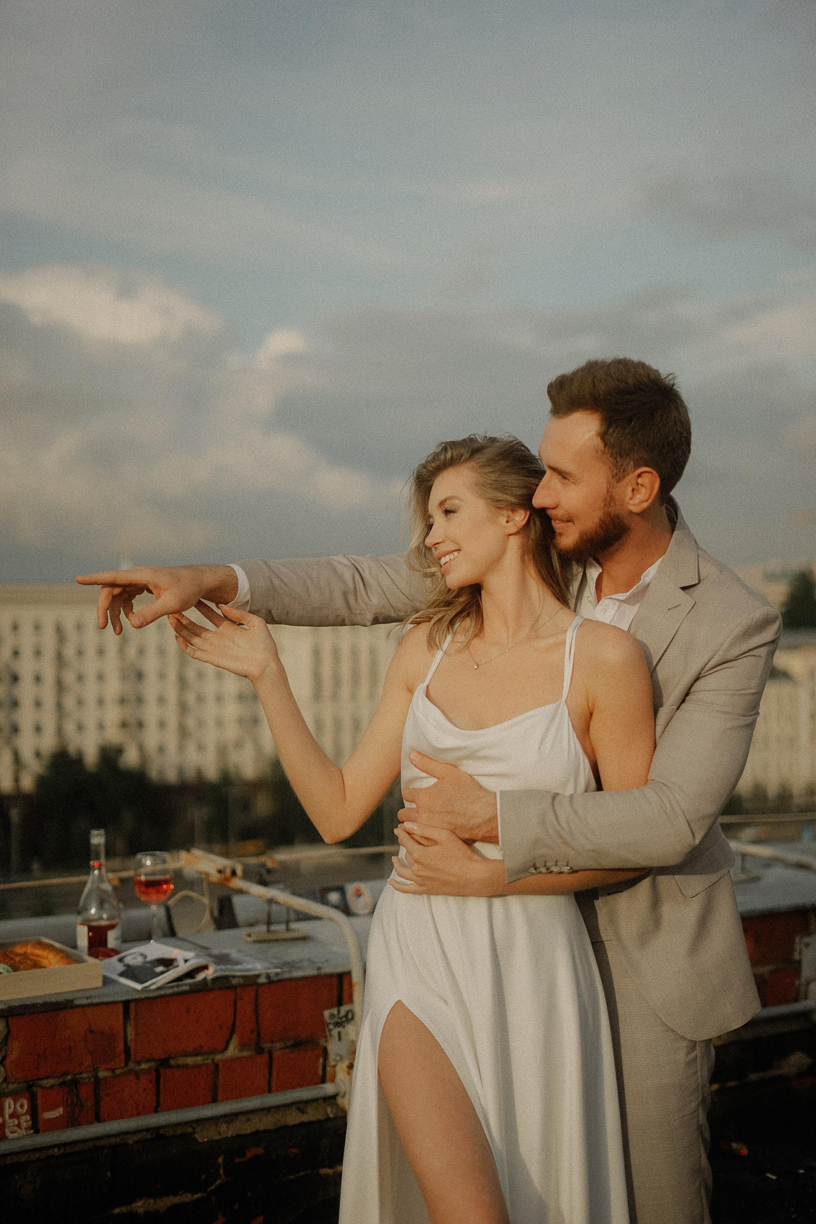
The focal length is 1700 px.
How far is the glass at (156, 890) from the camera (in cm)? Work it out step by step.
Edges: (149, 852), (160, 937)
Actual size ~ 19.9 cm
Apparent size = sqrt((160 - 149)**2 + (937 - 852)**2) = 86 px
Depth = focal length * actual size / apparent size = 1700 * 19.9 / 86 = 393.4 cm
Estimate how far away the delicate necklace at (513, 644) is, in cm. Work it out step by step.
Edges: (473, 664), (554, 619)
Actual size ~ 13.2 cm
Apparent size = sqrt((554 - 473)**2 + (664 - 619)**2) = 93 px
Depth = focal length * actual size / apparent size = 1700 * 13.2 / 93 = 241.3 cm
